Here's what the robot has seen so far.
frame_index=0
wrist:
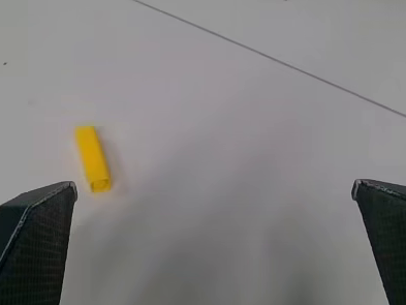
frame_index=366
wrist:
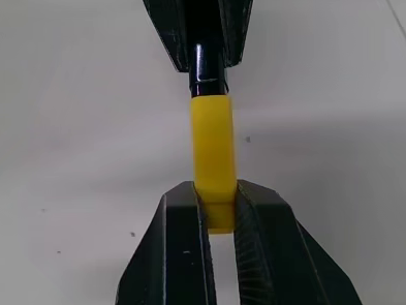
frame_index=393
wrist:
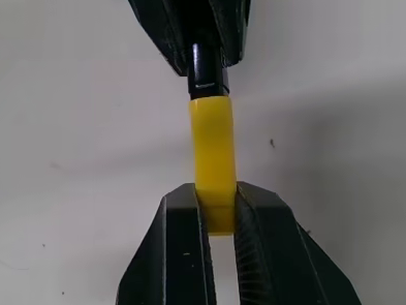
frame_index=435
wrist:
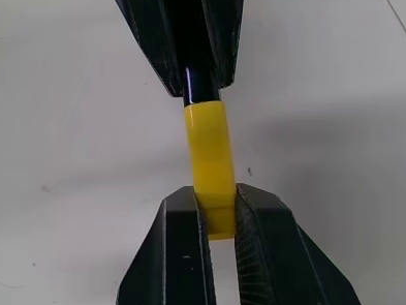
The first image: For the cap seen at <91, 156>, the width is 1.1 centimetres.
